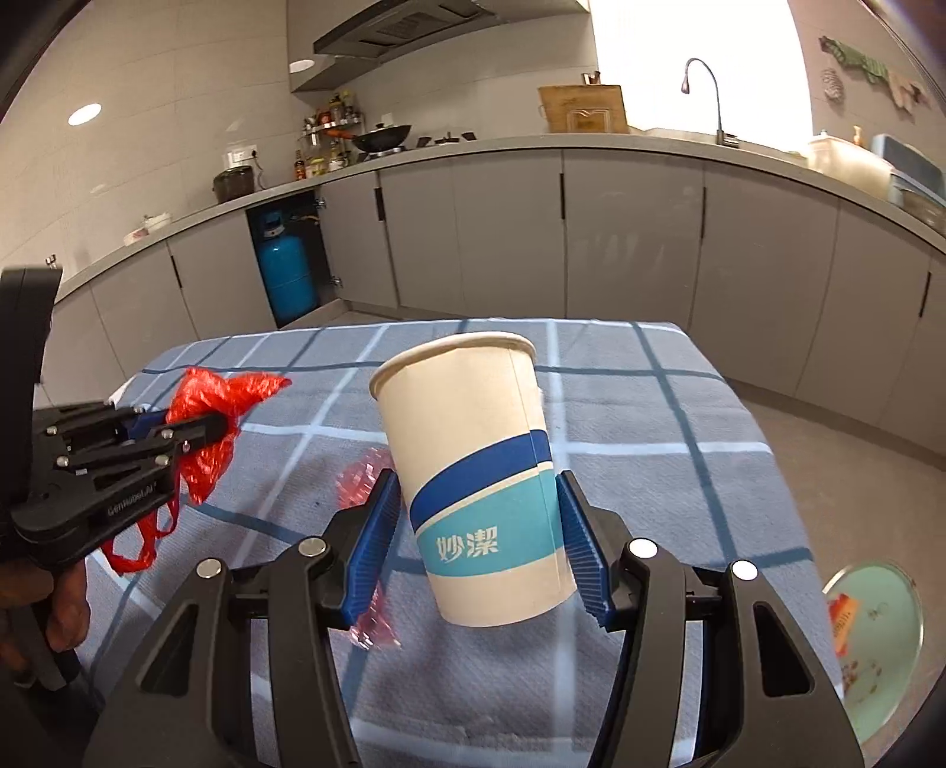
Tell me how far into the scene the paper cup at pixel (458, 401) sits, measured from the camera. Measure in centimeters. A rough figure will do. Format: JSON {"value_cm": 10}
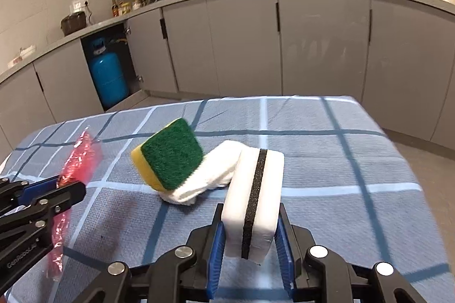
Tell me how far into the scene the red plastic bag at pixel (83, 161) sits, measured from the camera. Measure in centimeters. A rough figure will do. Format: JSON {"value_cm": 16}
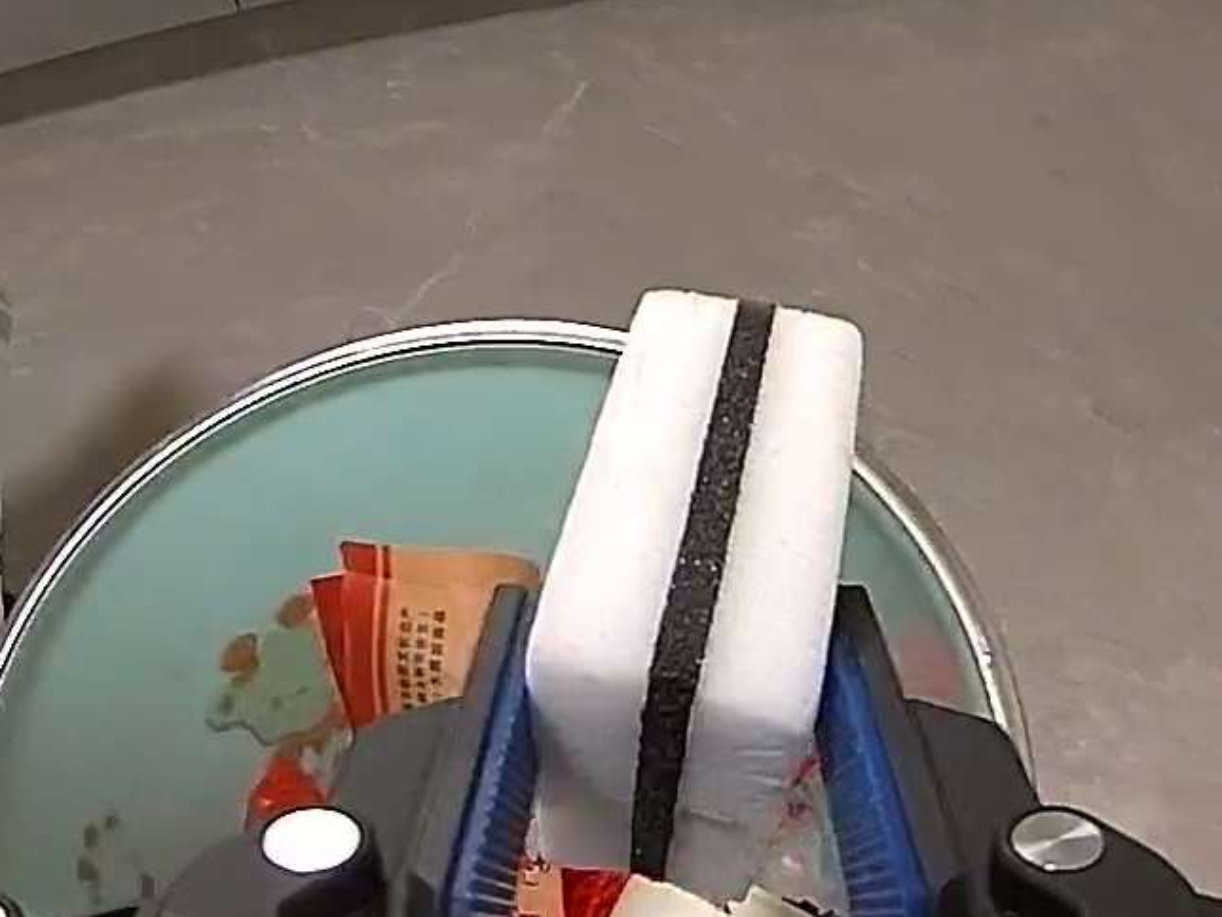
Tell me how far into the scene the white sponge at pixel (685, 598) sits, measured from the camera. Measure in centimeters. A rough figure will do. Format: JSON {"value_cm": 10}
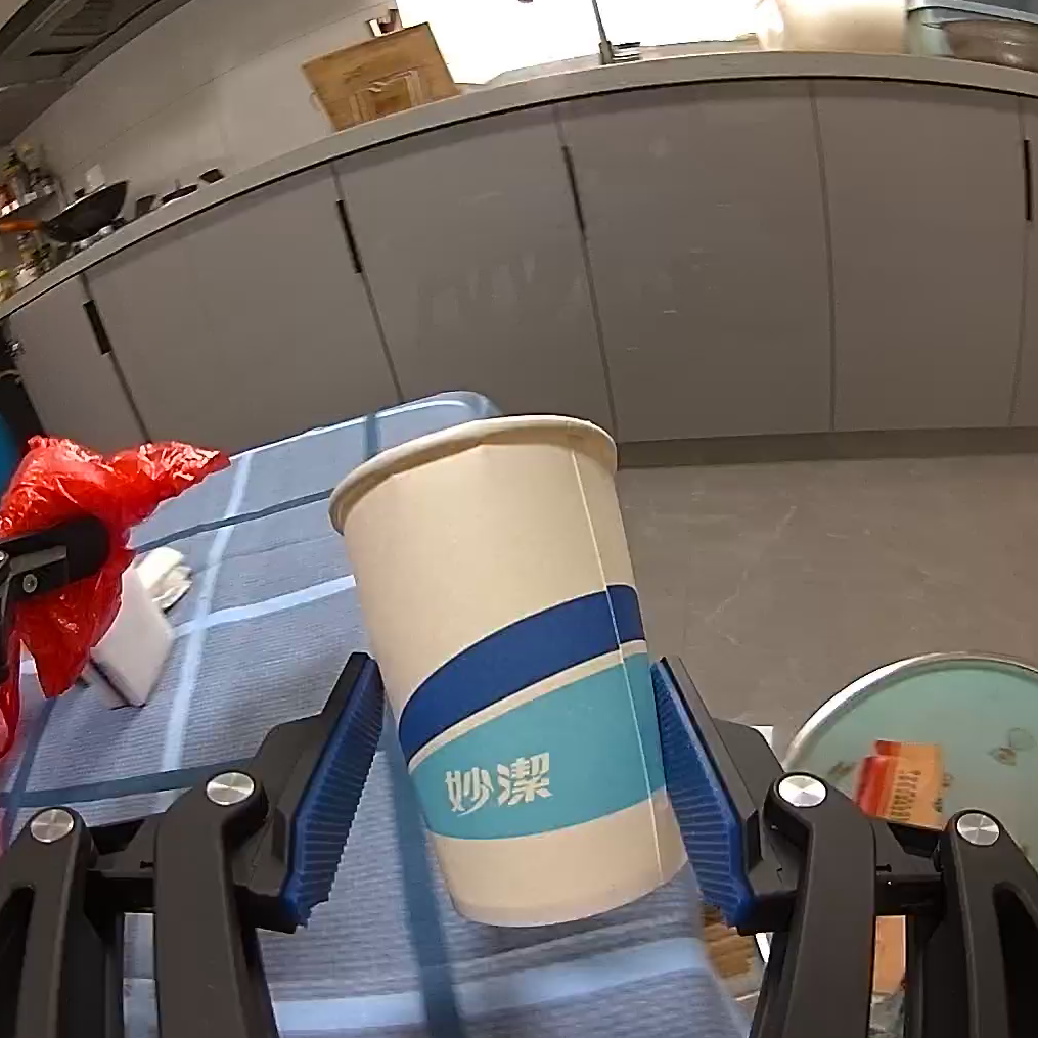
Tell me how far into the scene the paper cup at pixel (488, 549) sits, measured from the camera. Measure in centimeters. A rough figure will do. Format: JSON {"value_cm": 10}
